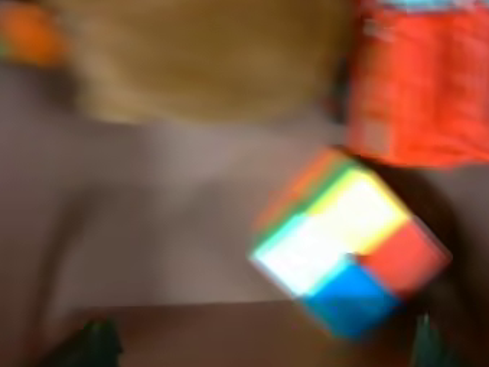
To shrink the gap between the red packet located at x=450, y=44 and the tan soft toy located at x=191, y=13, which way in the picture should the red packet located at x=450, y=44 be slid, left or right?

left

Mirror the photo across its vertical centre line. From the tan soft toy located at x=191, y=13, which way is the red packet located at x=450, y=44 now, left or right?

left

